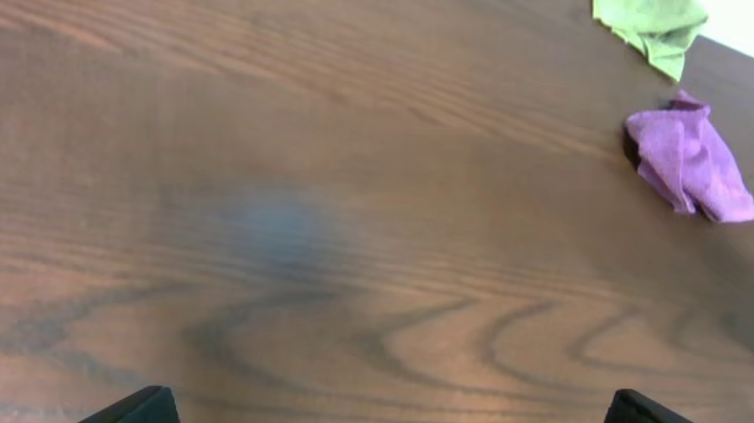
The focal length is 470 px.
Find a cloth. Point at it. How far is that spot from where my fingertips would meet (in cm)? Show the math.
Where the fingertips would meet: pixel (382, 412), depth ~ 9.5 cm
Cloth: pixel (687, 166), depth ~ 54.3 cm
Ahead = object depth - fingertip depth = 54.3 - 9.5 = 44.8 cm
Right of the fingertips ~ 35.5 cm
Down from the fingertips ~ -13.0 cm
Distance = sqrt(ahead**2 + right**2 + down**2) = sqrt(44.8**2 + 35.5**2 + (-13.0)**2) = 58.6 cm
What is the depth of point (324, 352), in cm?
31.7
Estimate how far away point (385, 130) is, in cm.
42.2
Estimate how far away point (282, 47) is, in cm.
41.5
